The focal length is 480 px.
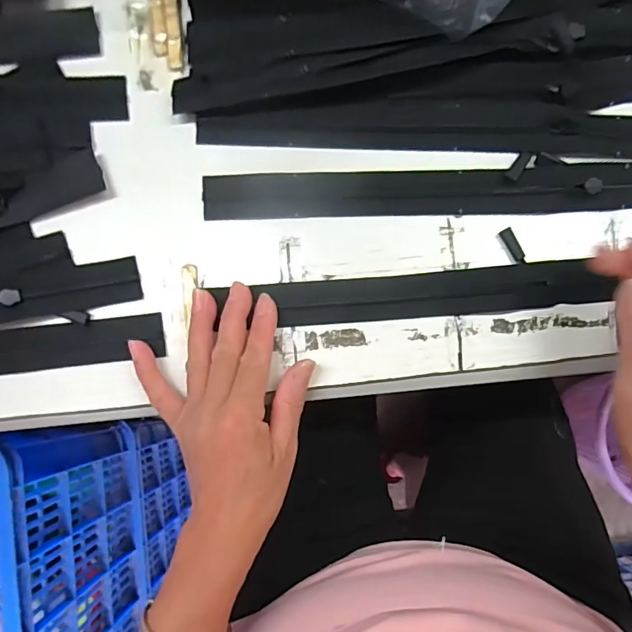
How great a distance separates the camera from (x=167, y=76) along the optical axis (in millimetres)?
366

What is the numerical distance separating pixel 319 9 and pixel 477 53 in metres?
0.111

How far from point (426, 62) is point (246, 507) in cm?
31.8

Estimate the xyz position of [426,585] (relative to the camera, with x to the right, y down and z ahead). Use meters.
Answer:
(0.080, 0.195, 0.317)

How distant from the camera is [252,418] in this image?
0.295 metres

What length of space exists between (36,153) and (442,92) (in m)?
0.277

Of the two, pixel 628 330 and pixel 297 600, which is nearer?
pixel 628 330

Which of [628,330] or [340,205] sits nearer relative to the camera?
[628,330]

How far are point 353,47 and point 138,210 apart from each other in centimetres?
18.4

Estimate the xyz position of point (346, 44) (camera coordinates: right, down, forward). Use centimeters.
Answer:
(2.3, -17.8, 35.6)

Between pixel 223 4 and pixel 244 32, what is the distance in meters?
0.025

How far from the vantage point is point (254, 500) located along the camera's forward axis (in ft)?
0.962

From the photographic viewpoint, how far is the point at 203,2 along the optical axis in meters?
0.371

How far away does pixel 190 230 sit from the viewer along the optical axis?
0.352 meters

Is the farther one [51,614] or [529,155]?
[51,614]

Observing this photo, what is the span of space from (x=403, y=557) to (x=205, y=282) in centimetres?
25.8

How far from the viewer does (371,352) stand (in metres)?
0.334

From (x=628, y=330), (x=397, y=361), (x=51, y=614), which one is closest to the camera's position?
(x=628, y=330)

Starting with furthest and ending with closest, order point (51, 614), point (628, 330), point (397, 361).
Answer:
1. point (51, 614)
2. point (397, 361)
3. point (628, 330)

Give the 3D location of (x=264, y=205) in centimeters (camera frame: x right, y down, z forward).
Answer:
(-3.3, -7.3, 35.4)

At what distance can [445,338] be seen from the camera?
0.333 m

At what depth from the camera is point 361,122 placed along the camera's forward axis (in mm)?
359

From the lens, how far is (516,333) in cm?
33.0
